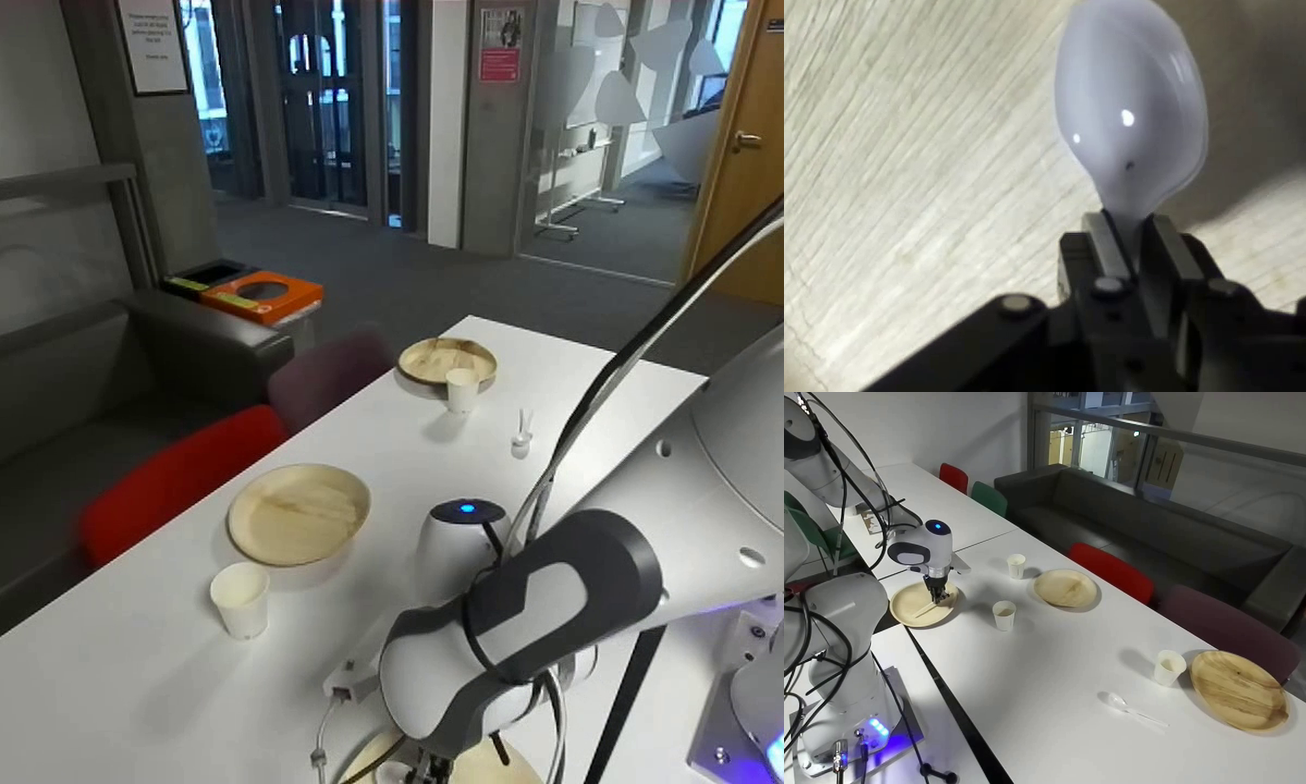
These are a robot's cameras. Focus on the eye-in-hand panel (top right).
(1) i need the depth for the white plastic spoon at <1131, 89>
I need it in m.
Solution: 0.161 meters.
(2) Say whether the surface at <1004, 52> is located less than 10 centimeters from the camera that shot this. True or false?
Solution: False.
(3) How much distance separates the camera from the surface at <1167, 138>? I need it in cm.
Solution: 16.3 centimeters.
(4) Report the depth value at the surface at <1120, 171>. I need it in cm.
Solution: 16.8 centimeters.
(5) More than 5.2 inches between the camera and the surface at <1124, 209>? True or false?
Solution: True.
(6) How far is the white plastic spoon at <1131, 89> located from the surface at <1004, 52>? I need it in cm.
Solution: 3.7 centimeters.
